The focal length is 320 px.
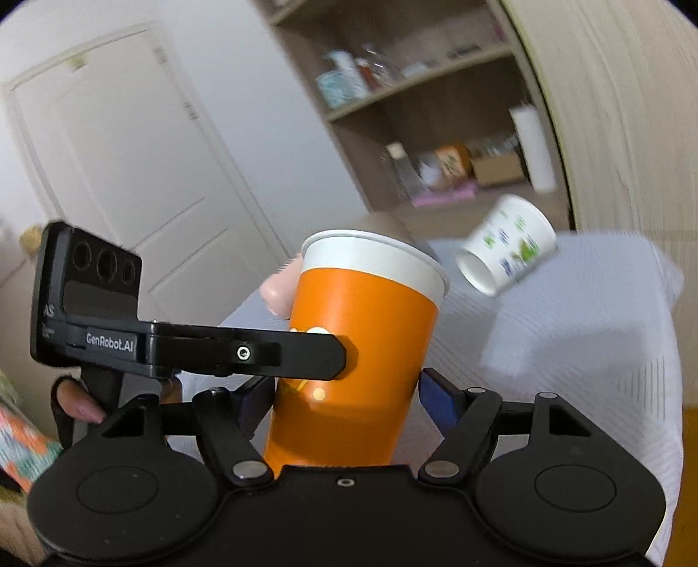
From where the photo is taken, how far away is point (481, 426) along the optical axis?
7.3 cm

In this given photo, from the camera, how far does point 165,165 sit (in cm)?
117.5

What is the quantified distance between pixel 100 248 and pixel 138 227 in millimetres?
1231

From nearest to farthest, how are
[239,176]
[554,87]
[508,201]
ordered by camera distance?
[508,201]
[554,87]
[239,176]

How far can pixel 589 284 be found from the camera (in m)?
0.22

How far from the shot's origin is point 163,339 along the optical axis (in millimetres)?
93

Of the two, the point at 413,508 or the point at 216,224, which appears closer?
the point at 413,508

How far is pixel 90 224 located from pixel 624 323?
1.50 m

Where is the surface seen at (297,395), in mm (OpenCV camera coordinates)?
(-18, 34, 116)

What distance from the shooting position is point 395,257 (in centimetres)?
11.5

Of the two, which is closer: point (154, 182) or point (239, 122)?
point (154, 182)

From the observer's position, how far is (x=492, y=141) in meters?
0.74

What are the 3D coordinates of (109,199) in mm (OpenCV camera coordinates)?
(-967, -419, 1017)

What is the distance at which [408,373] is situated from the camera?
4.76 inches

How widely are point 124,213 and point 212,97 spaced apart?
66.8cm

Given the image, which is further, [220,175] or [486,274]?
[220,175]

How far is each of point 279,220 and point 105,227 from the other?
33.20 inches

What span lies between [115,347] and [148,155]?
1.44 meters

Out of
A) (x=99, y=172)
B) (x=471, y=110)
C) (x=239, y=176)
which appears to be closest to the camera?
(x=471, y=110)

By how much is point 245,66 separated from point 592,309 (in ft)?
4.62

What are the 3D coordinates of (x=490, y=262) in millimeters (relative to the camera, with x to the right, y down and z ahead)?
(119, -34, 252)

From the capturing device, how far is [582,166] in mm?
392

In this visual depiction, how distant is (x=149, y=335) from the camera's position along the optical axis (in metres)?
0.09
